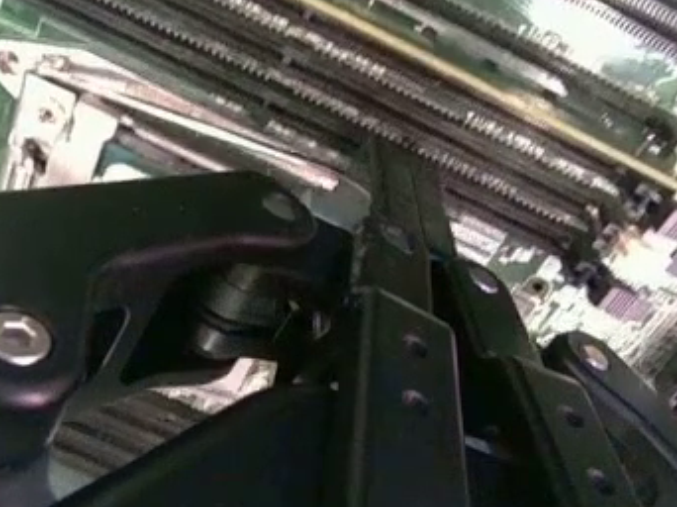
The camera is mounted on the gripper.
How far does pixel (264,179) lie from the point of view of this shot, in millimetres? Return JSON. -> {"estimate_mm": 120}
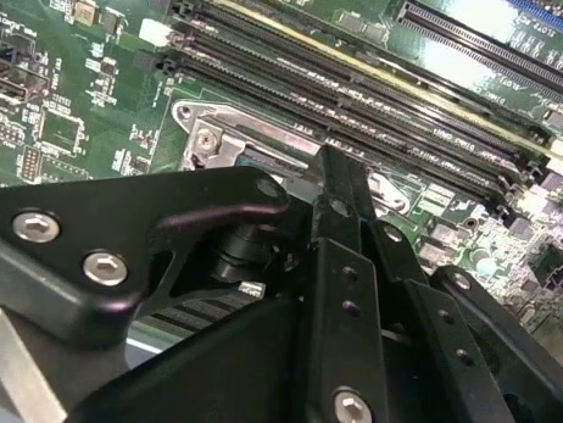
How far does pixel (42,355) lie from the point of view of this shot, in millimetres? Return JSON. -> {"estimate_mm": 68}
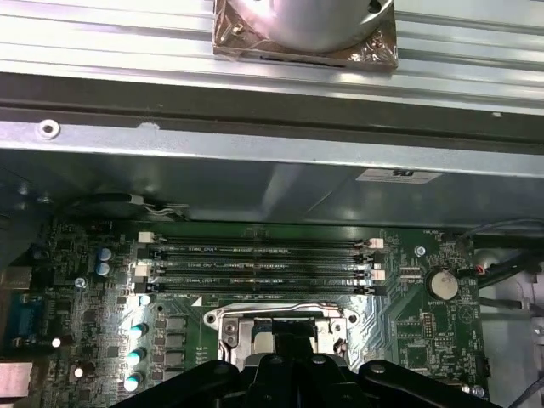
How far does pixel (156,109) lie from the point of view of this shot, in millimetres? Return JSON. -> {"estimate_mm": 83}
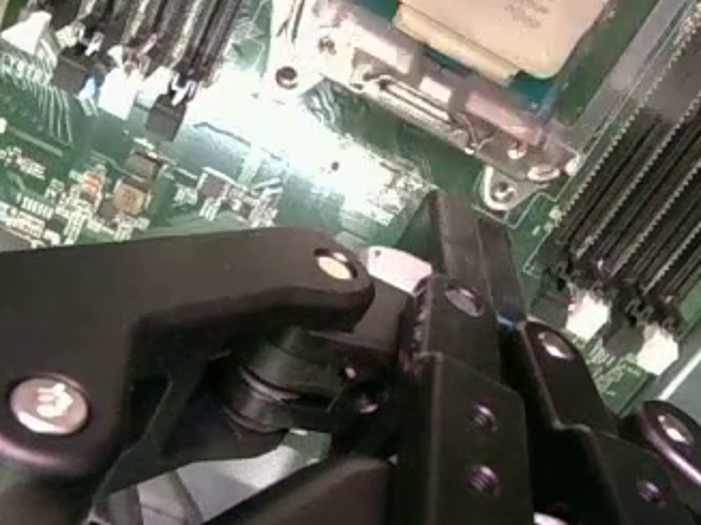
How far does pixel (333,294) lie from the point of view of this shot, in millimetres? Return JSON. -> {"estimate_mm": 112}
